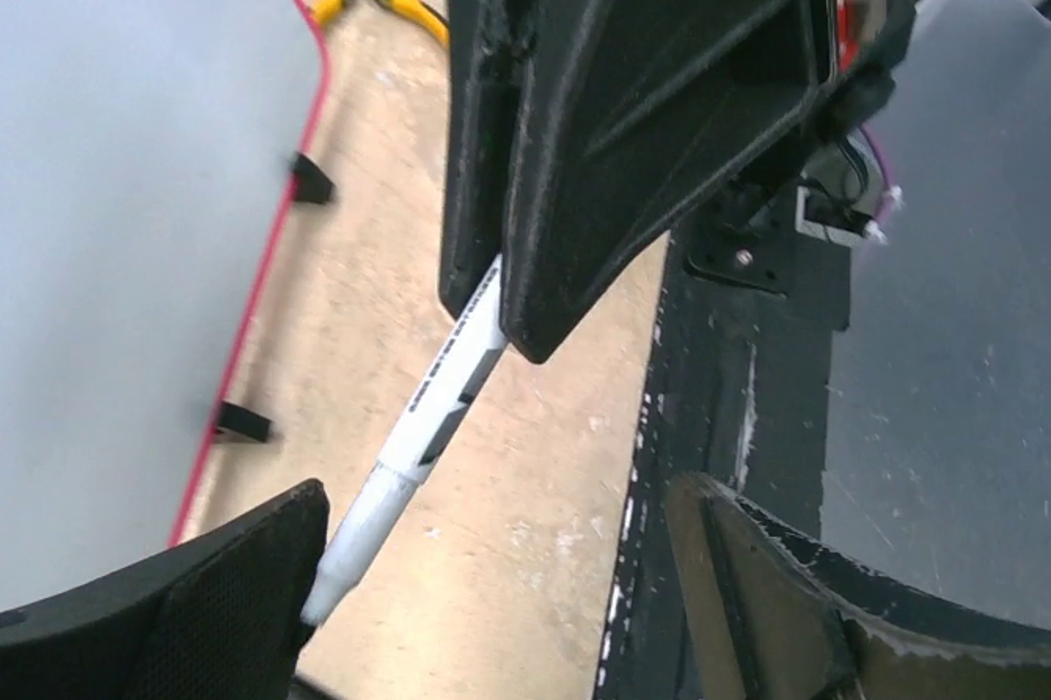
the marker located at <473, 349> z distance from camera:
4.7 inches
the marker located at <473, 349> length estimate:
2.6 inches
